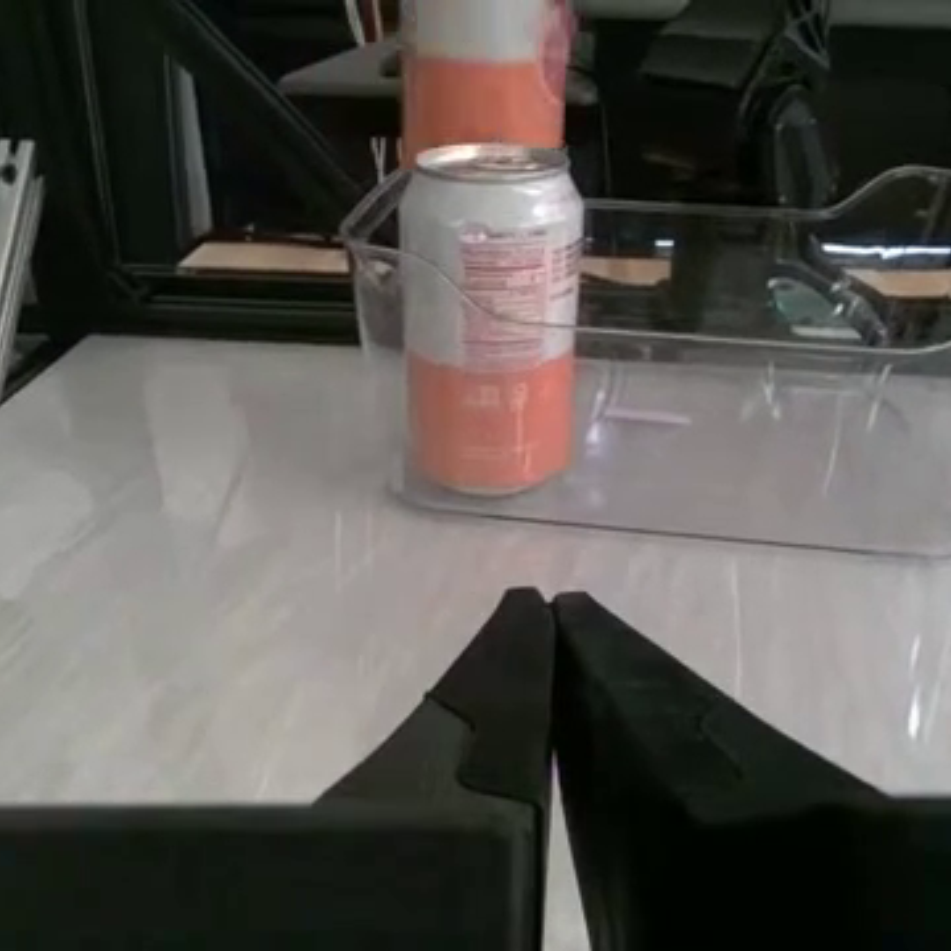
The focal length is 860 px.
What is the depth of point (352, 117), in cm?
91.8
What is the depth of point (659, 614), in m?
0.29
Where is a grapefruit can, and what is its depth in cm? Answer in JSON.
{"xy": [492, 202], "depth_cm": 27.0}
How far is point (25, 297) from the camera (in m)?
0.46
